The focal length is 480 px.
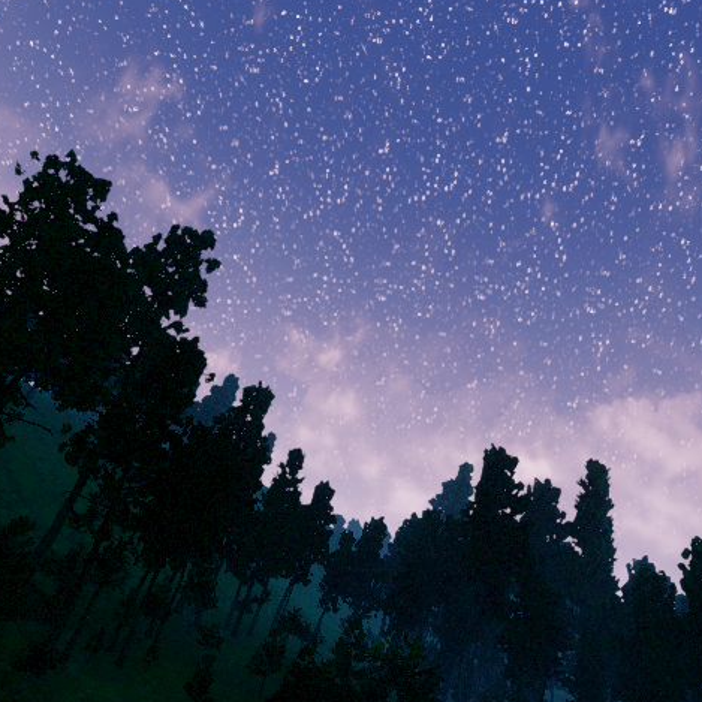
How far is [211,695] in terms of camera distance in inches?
2267

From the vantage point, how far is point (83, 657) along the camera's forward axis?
52.0 metres

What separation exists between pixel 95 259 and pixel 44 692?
157 ft

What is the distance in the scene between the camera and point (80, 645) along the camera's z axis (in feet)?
182

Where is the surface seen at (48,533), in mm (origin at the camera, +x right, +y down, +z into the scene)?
(-39741, 23976, 60837)

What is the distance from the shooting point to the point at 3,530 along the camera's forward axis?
4267cm

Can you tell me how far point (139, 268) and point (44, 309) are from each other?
67.4 ft

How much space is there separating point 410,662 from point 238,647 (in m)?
28.0

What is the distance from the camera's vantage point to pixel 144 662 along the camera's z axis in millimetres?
55493

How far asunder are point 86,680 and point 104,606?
2554 centimetres

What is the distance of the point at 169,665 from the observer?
198 feet

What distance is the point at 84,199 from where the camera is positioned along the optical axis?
6452 centimetres

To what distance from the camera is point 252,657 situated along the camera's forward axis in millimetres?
69449

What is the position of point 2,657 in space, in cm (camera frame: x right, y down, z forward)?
(-3189, 2802, 4185)

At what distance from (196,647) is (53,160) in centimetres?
7064

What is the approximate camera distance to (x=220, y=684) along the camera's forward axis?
203 feet

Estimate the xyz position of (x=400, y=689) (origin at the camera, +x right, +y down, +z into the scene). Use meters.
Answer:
(6.75, 47.34, 65.58)
